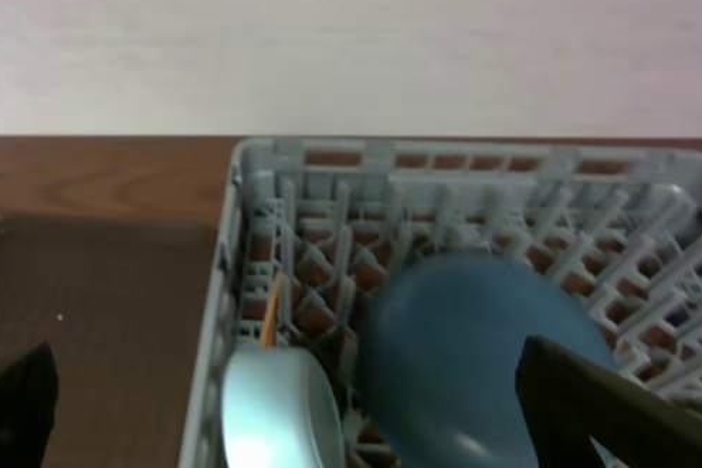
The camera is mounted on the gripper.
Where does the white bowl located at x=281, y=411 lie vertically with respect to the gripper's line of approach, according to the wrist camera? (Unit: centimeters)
15.4 cm down

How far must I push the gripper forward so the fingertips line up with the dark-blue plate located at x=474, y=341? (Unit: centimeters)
19.4 cm

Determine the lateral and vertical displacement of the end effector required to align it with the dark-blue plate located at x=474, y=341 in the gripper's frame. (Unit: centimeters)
13.8 cm to the right, then 15.4 cm down

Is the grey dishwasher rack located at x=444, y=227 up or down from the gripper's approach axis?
down

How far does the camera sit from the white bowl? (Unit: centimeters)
27.6 cm

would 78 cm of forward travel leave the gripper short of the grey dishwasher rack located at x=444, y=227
no

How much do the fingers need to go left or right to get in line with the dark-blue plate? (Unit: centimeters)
13.8 cm to the right

